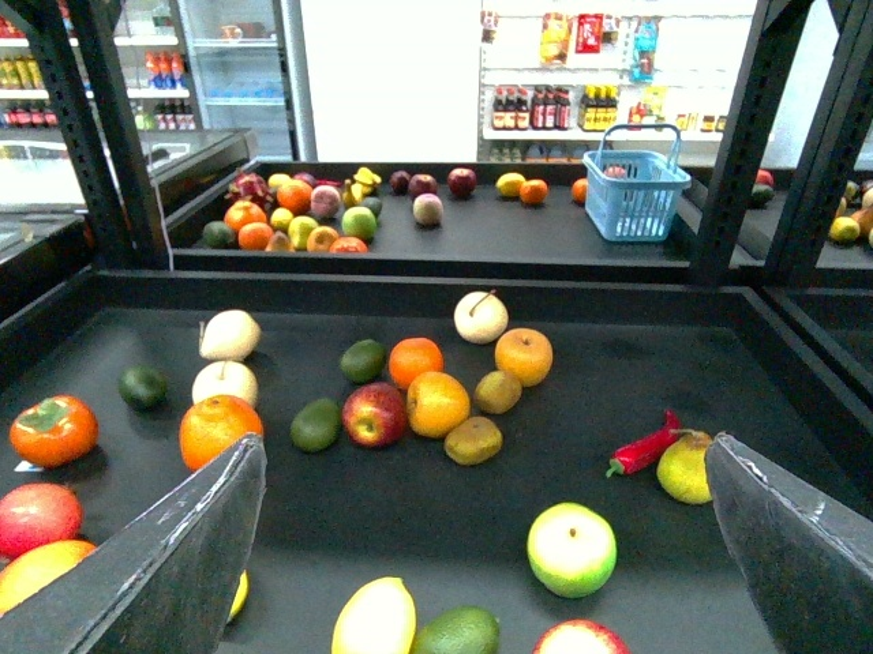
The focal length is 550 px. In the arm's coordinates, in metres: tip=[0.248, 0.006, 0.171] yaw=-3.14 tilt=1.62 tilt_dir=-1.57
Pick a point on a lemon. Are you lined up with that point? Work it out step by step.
Lemon: at (375, 615)
Going straight down, the gripper lands: below the picture
Error right in the picture: about -0.069 m
Error up in the picture: about 0.210 m
Picture right, in the arm's axes = (cos(yaw), sin(yaw)) = (cos(-3.14), sin(-3.14)) = (-1.000, -0.002)
Picture up, in the arm's axes = (-sin(yaw), cos(yaw)) = (0.002, -1.000)
Move = error right * picture right + error up * picture up = -0.069 * (-1.000, -0.002) + 0.210 * (0.002, -1.000) = (0.069, -0.210) m
Goal = tip + move = (0.248, 0.006) + (0.069, -0.210) = (0.317, -0.204) m
Length of the move = sqrt(0.069^2 + (-0.210)^2) = 0.221 m
Lined up (within 0.02 m)? 0.221 >= 0.02, so no
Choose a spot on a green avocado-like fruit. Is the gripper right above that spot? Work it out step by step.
Green avocado-like fruit: at (463, 632)
Going straight down, the gripper lands: below the picture
Error right in the picture: about 0.003 m
Error up in the picture: about 0.202 m
Picture right, in the arm's axes = (cos(yaw), sin(yaw)) = (cos(-3.14), sin(-3.14)) = (-1.000, -0.002)
Picture up, in the arm's axes = (-sin(yaw), cos(yaw)) = (0.002, -1.000)
Move = error right * picture right + error up * picture up = 0.003 * (-1.000, -0.002) + 0.202 * (0.002, -1.000) = (-0.003, -0.202) m
Goal = tip + move = (0.248, 0.006) + (-0.003, -0.202) = (0.245, -0.196) m
Length of the move = sqrt((-0.003)^2 + (-0.202)^2) = 0.202 m
Lined up (within 0.02 m)? 0.202 >= 0.02, so no
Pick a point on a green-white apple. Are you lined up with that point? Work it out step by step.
Green-white apple: at (572, 548)
Going straight down, the gripper lands: below the picture
Error right in the picture: about 0.106 m
Error up in the picture: about 0.273 m
Picture right, in the arm's axes = (cos(yaw), sin(yaw)) = (cos(-3.14), sin(-3.14)) = (-1.000, -0.002)
Picture up, in the arm's axes = (-sin(yaw), cos(yaw)) = (0.002, -1.000)
Move = error right * picture right + error up * picture up = 0.106 * (-1.000, -0.002) + 0.273 * (0.002, -1.000) = (-0.105, -0.273) m
Goal = tip + move = (0.248, 0.006) + (-0.105, -0.273) = (0.143, -0.267) m
Length of the move = sqrt((-0.105)^2 + (-0.273)^2) = 0.292 m
Lined up (within 0.02 m)? 0.292 >= 0.02, so no
